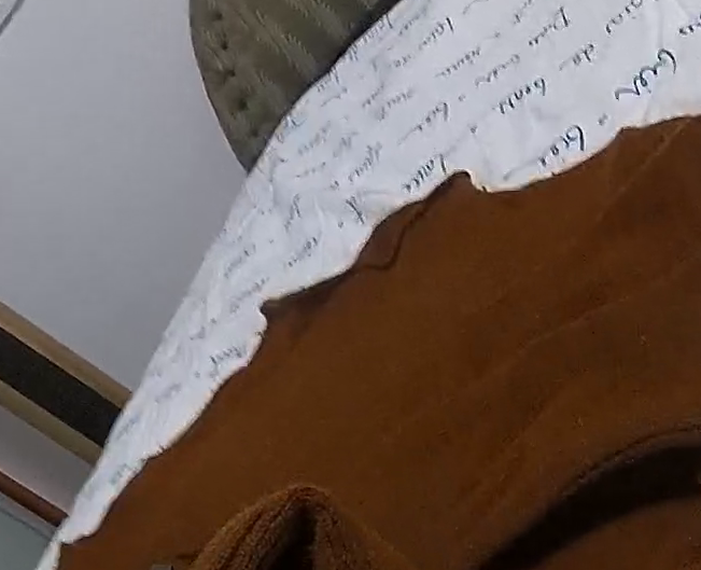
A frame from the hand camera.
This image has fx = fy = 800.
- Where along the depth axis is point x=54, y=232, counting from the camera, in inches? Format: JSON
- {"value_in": 51.2}
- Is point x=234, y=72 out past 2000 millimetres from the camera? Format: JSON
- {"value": false}
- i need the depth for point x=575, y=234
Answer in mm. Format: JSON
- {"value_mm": 310}
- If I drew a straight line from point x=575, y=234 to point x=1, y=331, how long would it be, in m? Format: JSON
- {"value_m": 0.982}
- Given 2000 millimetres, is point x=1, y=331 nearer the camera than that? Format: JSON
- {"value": true}
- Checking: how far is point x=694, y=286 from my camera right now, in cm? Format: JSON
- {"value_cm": 21.8}
